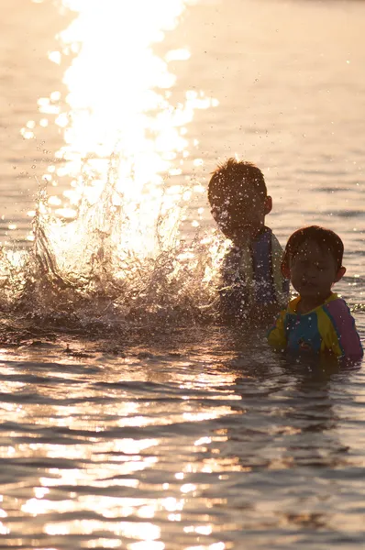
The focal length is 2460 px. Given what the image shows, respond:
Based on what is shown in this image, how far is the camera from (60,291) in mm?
19109

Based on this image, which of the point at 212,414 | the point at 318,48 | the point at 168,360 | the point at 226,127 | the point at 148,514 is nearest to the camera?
the point at 148,514

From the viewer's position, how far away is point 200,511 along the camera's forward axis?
10937 mm

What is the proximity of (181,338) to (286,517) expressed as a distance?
664 cm

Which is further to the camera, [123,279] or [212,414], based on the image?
[123,279]

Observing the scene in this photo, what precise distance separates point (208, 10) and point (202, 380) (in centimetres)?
5165

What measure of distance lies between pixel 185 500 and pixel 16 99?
2612 cm

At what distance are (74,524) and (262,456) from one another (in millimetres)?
1877

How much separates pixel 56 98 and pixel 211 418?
2359 centimetres

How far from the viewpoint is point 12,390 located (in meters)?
14.3

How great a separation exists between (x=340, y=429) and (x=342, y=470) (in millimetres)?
1297

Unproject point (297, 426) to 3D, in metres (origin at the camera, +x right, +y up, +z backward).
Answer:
(0.62, -0.82, -13.32)

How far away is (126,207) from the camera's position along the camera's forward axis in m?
22.2

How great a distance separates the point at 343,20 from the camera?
62.4 meters

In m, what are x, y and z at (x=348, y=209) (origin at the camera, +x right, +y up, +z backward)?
(1.82, 0.72, -26.78)

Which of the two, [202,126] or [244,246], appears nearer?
[244,246]

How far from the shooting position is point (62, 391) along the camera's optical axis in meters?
14.3

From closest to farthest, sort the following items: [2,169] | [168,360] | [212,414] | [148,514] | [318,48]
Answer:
[148,514] < [212,414] < [168,360] < [2,169] < [318,48]

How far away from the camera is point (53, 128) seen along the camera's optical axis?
32.9 metres

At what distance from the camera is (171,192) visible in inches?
1048

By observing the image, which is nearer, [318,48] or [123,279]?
[123,279]

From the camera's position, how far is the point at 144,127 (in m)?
33.2

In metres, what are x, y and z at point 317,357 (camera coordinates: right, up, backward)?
(0.88, -0.54, -15.97)
